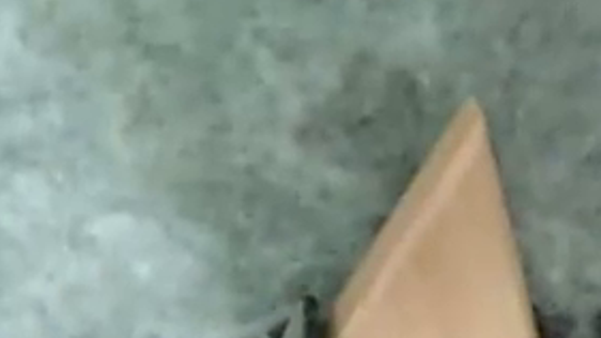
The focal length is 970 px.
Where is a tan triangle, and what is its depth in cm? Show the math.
Location: (443, 296)
Edge pixels: (332, 318), (523, 271)
Span in pixels = √((523 - 332)² + (318 - 271)²) = 197 px
True span ≈ 2.2 cm
Depth = focal length × true span / span in pixels = 970 × 2.2 / 197 = 10.8 cm
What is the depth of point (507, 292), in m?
0.102
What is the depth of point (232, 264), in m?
0.108
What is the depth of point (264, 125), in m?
0.100
